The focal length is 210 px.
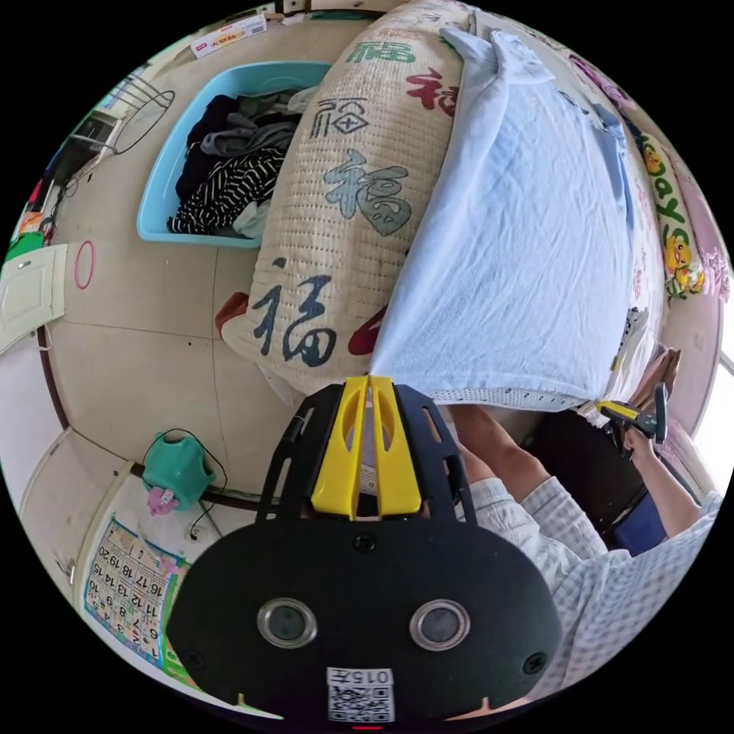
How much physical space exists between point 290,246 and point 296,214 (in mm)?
39

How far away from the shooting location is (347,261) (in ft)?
0.701

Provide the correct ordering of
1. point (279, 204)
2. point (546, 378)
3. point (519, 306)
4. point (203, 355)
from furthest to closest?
point (203, 355) → point (546, 378) → point (519, 306) → point (279, 204)

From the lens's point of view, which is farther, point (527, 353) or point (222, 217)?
point (222, 217)

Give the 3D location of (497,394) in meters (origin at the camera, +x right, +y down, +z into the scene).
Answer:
(0.227, 0.037, 0.343)

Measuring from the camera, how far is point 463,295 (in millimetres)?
237

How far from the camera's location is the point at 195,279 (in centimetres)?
63.6

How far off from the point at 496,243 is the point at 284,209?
262 mm

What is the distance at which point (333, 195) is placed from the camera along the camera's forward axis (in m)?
0.185

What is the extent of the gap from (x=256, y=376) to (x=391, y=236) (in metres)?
0.838

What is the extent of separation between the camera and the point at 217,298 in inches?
27.22

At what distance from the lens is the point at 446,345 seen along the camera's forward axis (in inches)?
10.46

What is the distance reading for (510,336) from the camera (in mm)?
275

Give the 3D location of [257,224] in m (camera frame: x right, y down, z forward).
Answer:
(-0.316, -0.419, 0.464)

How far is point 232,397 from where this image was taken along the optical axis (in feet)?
2.845

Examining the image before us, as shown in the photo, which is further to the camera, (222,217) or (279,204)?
(222,217)

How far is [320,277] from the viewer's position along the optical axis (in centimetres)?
21.6

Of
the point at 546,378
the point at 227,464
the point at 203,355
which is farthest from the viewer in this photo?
the point at 227,464

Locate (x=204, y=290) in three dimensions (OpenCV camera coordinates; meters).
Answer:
(-0.662, -0.335, 0.665)

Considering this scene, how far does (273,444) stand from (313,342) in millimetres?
959

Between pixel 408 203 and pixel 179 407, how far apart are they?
1.260m

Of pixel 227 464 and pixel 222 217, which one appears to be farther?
pixel 227 464

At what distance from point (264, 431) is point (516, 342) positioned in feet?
3.490
